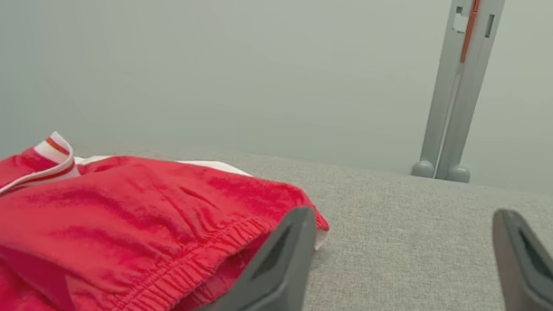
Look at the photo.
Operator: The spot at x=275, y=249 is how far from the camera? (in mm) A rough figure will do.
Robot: That's 94 millimetres.
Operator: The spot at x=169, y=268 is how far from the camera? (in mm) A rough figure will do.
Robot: That's 227 millimetres.
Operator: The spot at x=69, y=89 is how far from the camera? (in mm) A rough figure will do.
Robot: That's 824 millimetres.
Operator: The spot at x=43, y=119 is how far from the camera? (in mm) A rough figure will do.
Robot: That's 857 millimetres.
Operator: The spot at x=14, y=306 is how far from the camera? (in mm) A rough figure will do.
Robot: That's 232 millimetres.
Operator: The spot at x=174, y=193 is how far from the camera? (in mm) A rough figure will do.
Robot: That's 255 millimetres.
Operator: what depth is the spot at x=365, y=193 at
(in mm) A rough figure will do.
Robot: The spot at x=365, y=193 sits about 398 millimetres away.
